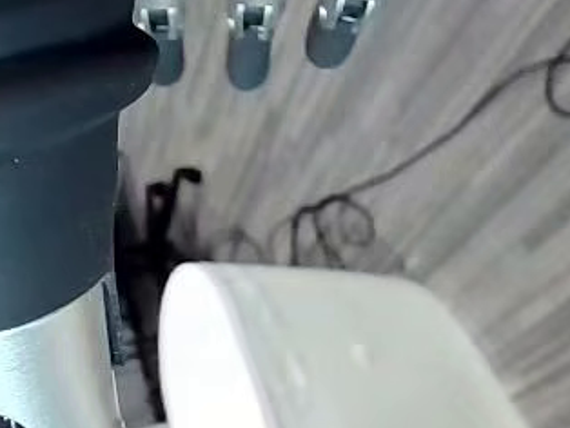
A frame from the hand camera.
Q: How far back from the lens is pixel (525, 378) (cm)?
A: 85.5 cm
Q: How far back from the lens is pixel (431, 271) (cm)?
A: 98.4 cm
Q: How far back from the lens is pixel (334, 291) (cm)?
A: 85.8 cm
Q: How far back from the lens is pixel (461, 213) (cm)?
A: 92.0 cm
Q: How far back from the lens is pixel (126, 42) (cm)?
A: 5.8 cm
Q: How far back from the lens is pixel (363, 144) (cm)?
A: 110.4 cm
